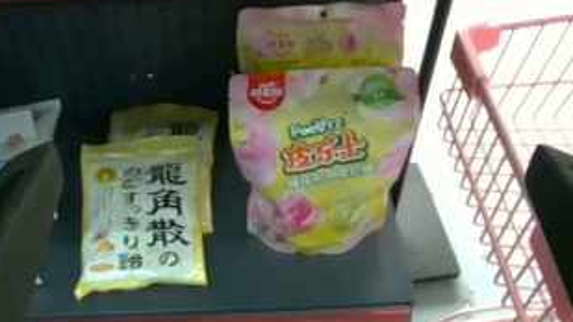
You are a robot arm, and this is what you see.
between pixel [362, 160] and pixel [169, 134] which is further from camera Pixel [169, 134].
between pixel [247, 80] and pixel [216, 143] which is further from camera Pixel [216, 143].
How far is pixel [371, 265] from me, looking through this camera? Around 64.3 centimetres.
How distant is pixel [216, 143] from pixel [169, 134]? Around 5.9 centimetres.
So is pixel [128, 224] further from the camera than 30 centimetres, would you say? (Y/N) Y.
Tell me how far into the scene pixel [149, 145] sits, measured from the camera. Around 67.6 centimetres.
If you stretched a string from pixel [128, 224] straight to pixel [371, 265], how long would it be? Around 25.9 centimetres.
